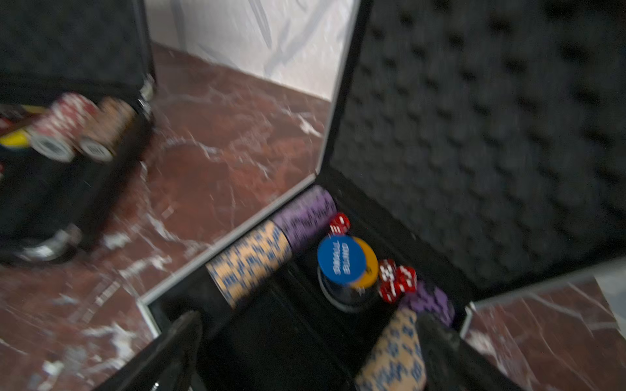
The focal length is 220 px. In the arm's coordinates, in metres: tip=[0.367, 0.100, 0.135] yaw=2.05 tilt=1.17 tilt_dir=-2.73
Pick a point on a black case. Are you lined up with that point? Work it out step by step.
Black case: at (72, 45)
Spot straight below the gripper: (285, 357)
Error right in the picture ≈ -0.293 m
Error up in the picture ≈ 0.289 m
Picture right, in the arm's axes = (cos(yaw), sin(yaw)) = (cos(2.05), sin(2.05)) = (-0.461, 0.887)
Picture up, in the arm's axes = (-sin(yaw), cos(yaw)) = (-0.887, -0.461)
Move = error right * picture right + error up * picture up = -0.293 * (-0.461, 0.887) + 0.289 * (-0.887, -0.461) = (-0.121, -0.393) m
Target = tip + move = (0.367, 0.100) + (-0.121, -0.393) = (0.246, -0.293) m
Length of the move = sqrt((-0.121)^2 + (-0.393)^2) = 0.411 m
Lined up (within 0.02 m)? 0.411 >= 0.02, so no
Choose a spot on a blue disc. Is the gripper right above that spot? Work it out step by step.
Blue disc: at (340, 251)
Spot straight below the gripper: (285, 357)
Error right in the picture ≈ 0.048 m
Error up in the picture ≈ 0.082 m
Picture right, in the arm's axes = (cos(yaw), sin(yaw)) = (cos(2.05), sin(2.05)) = (-0.461, 0.887)
Picture up, in the arm's axes = (-sin(yaw), cos(yaw)) = (-0.887, -0.461)
Move = error right * picture right + error up * picture up = 0.048 * (-0.461, 0.887) + 0.082 * (-0.887, -0.461) = (-0.095, 0.005) m
Target = tip + move = (0.367, 0.100) + (-0.095, 0.005) = (0.272, 0.105) m
Length of the move = sqrt((-0.095)^2 + 0.005^2) = 0.095 m
Lined up (within 0.02 m)? 0.095 >= 0.02, so no
